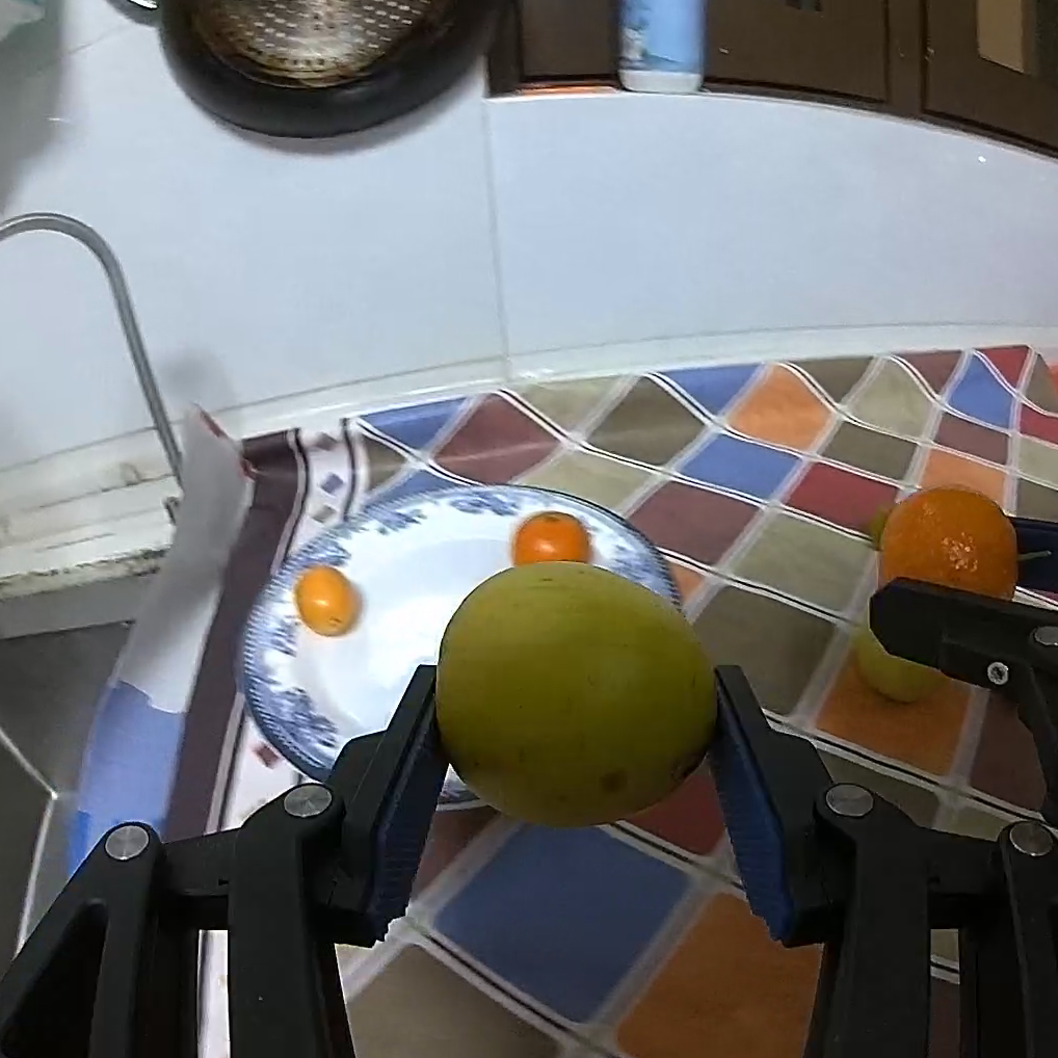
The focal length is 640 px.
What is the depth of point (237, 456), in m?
0.393
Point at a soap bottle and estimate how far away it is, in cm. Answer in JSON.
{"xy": [656, 47], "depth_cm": 34.6}
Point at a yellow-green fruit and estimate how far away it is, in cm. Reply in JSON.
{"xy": [575, 704], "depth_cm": 9.3}
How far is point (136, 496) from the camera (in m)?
0.408
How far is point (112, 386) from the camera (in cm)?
37.4
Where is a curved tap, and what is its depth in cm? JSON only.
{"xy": [67, 226], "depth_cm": 22.1}
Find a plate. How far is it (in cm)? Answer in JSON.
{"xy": [414, 558], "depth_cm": 34.9}
